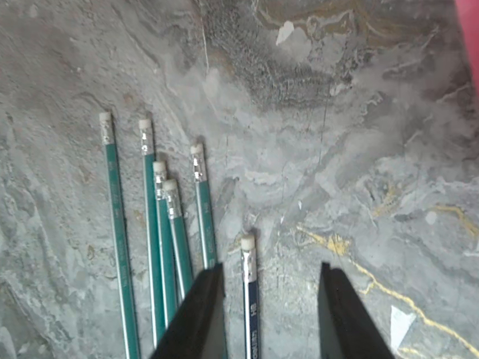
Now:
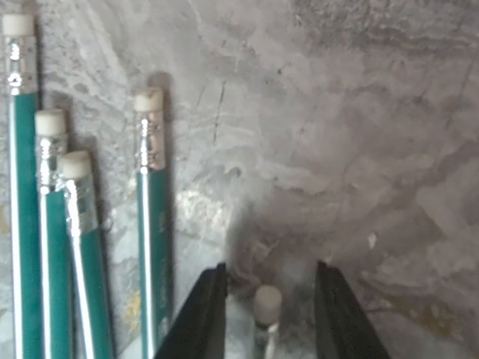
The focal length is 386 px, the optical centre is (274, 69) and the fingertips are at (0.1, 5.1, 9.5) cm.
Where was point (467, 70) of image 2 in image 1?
[324, 112]
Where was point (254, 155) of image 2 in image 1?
[243, 169]
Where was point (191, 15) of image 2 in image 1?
[211, 107]
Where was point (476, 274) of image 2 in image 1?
[349, 216]
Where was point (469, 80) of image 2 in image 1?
[326, 116]
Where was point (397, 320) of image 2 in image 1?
[318, 248]
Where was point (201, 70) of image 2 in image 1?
[217, 131]
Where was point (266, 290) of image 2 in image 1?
[257, 240]
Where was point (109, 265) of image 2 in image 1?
[188, 237]
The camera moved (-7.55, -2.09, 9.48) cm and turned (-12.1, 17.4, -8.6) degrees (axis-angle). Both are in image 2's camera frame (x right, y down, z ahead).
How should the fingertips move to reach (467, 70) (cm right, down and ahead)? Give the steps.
Same point in image 1: (324, 112)
Lens distortion: small
Without the rotation = (324, 112) rotated by (12.1, -17.4, 8.6) degrees = (205, 28)
Parallax in x = 205 - 467 = -262 px
Pixels from centre = 205 - 274 = -69 px
Depth = (focal length * move right - pixels from centre * move ahead) / parallax = (386 * (-7.55) - (-69) * 9.48) / (-262) = (-2914.3 - (-654.12)) / (-262) = -2260.18 / (-262) = 8.6 cm
Right of the camera = (x - centre x) * depth / focal length = (467 - 274) * 8.6 / 386 = 4.3 cm
Down from the camera = (y - centre y) * depth / focal length = (70 - 69) * 8.6 / 386 = 0.0 cm
From the fingertips = (right, down, depth) - fingertips = (4.3, 0.0, 8.6) - (0.1, 5.1, 9.5) = (4.2, -5.1, -0.9) cm
Between the fingers? no
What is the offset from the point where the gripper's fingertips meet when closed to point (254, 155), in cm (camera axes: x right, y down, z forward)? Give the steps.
Same point in image 1: (243, 169)
Lens distortion: small
Without the rotation = (243, 169) rotated by (12.1, -17.4, 8.6) degrees = (112, 74)
Parallax in x = 112 - 254 = -142 px
Pixels from centre = 112 - 274 = -162 px
Depth = (focal length * move right - pixels from centre * move ahead) / parallax = (386 * (-7.55) - (-162) * 9.48) / (-142) = (-2914.3 - (-1535.76)) / (-142) = -1378.54 / (-142) = 9.7 cm
Right of the camera: about -0.5 cm
Down from the camera: about 2.0 cm
From the fingertips = (right, down, depth) - fingertips = (-0.5, 2.0, 9.7) - (0.1, 5.1, 9.5) = (-0.6, -3.1, 0.2) cm
Between the fingers? no
